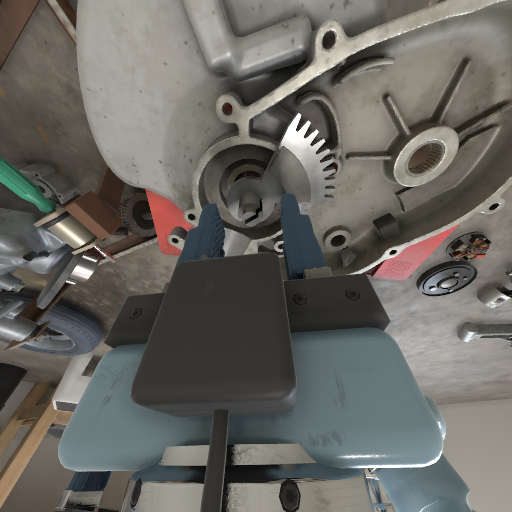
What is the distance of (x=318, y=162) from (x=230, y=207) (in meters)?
0.080

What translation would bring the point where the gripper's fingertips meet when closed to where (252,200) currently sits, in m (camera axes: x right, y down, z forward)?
(0.001, -0.011, 0.000)

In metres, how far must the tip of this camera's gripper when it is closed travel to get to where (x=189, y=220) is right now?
0.073

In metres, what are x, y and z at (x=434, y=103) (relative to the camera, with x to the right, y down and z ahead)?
(0.143, -0.122, 0.159)

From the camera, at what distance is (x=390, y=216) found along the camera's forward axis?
21.8 cm

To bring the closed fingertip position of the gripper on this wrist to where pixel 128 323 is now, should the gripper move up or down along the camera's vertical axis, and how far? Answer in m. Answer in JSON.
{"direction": "down", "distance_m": 0.057}

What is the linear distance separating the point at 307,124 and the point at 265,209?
0.069m

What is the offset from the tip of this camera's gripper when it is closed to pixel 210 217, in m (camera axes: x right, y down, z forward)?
(-0.027, 0.006, -0.021)

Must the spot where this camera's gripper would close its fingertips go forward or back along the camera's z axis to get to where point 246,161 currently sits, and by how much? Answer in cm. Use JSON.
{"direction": "forward", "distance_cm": 2.9}

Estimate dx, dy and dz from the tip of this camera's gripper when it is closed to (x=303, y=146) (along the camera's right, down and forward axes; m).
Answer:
(0.038, -0.047, -0.011)

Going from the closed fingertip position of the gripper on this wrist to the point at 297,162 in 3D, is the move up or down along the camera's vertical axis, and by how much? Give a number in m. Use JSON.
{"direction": "up", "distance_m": 0.038}

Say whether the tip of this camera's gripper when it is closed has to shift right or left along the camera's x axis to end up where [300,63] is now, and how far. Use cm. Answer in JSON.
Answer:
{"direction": "right", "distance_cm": 3.7}

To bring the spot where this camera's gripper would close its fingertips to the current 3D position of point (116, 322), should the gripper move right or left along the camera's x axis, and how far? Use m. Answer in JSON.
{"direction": "left", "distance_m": 0.047}

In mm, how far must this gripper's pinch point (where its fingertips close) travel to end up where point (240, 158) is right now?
57

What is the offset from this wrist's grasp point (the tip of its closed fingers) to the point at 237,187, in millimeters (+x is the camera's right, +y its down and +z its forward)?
(-11, -24, 9)

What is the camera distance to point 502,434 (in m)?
1.446

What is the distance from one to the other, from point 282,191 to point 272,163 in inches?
0.95

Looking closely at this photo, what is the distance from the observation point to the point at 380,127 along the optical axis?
170 millimetres

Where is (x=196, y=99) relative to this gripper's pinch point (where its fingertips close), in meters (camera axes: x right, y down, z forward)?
(-0.044, -0.095, 0.006)

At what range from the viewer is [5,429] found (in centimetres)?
129.6
